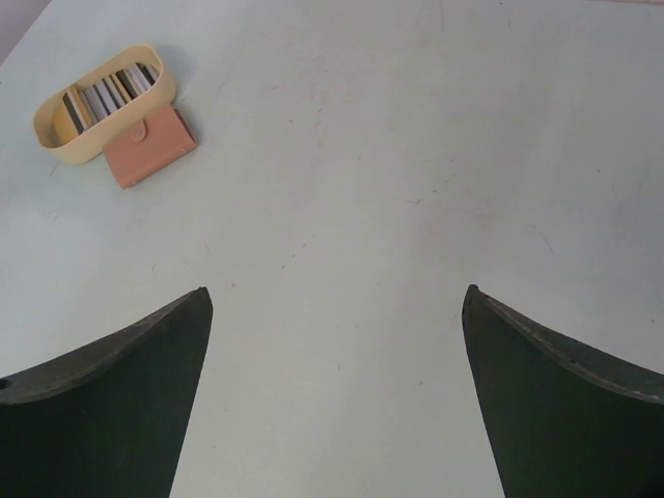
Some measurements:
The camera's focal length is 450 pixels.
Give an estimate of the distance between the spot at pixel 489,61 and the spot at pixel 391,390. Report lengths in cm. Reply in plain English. Straight-line distance, the spot at pixel 489,61 to the spot at pixel 391,390: 38.4 cm.
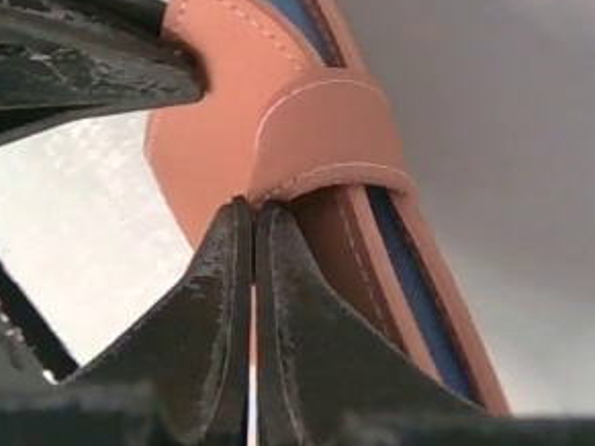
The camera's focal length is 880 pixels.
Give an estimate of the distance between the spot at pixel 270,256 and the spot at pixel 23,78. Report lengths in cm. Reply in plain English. Straight-line distance, the spot at pixel 270,256 to the spot at pixel 23,78: 8.1 cm.
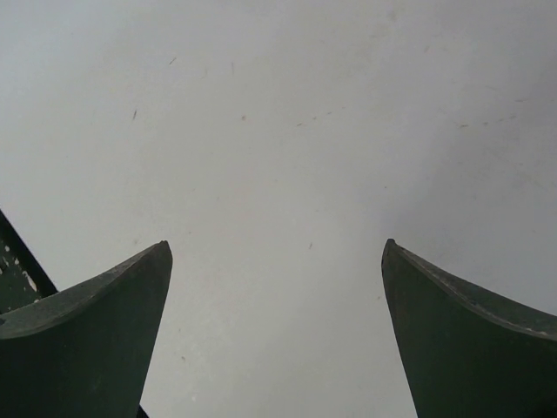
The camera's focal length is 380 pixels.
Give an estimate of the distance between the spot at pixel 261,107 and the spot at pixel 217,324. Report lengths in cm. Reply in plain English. Straight-line distance, the spot at pixel 261,107 to the spot at pixel 217,324: 21.4 cm.
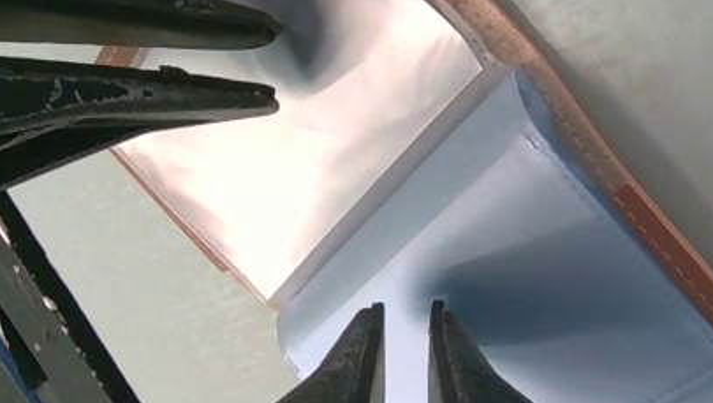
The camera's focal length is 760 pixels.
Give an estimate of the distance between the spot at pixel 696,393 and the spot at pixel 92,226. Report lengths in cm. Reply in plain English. Straight-line distance, the spot at pixel 696,393 to the spot at pixel 92,226: 18.8 cm.
